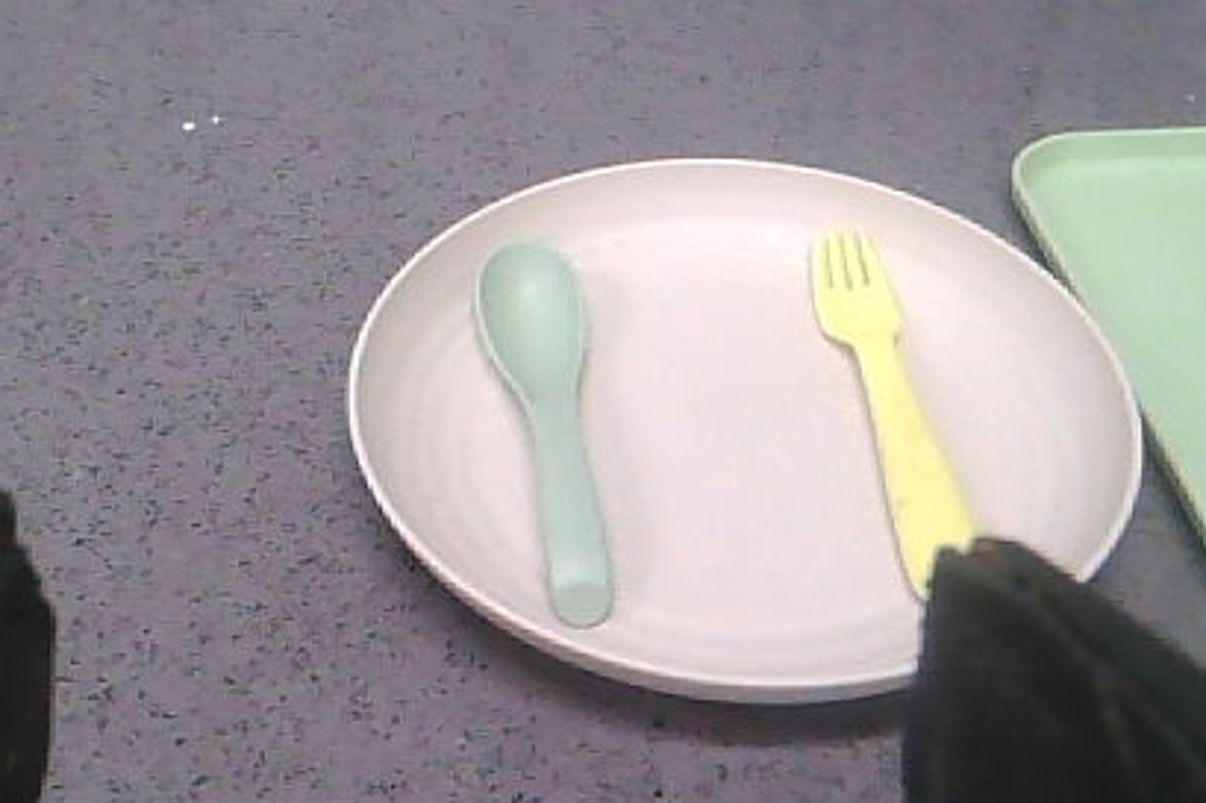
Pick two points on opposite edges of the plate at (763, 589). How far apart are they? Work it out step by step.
True size ≈ 21.8 cm
Opposite edges: (351, 430), (1136, 430)
Size in pixels = 1136 - 351 = 785 px
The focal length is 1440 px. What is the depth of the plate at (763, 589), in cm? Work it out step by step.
Depth = focal length · true size / size in pixels = 1440 · 21.8 / 785 = 40.0 cm
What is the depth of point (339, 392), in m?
0.47
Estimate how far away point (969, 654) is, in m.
0.10
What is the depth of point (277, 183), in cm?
57.1
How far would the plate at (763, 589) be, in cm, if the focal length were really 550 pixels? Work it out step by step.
Depth = focal length · true size / size in pixels = 550 · 21.8 / 785 = 15.3 cm
